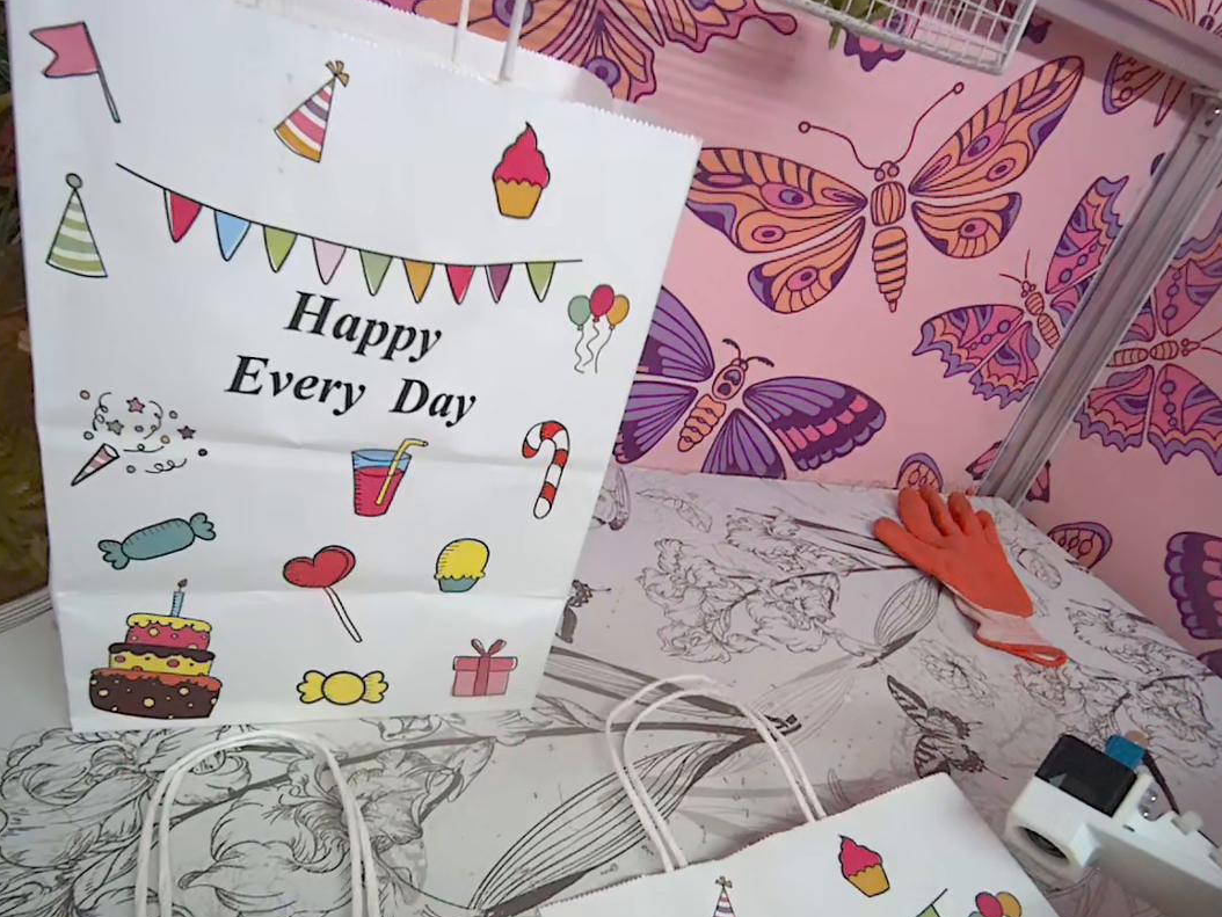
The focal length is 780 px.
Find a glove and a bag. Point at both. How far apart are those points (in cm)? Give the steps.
Glove: at (943, 536), depth ≈ 71.2 cm
Bag: at (348, 246), depth ≈ 25.6 cm
Gap in the image plane ≈ 40.3 cm
Depth gap = 71.2 - 25.6 = 45.6 cm
Distance = √(gap in the image plane² + depth gap²) = √(40.3² + 45.6²) = 60.9 cm
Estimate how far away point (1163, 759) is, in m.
0.535
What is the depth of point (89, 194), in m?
0.227
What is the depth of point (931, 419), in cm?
79.2
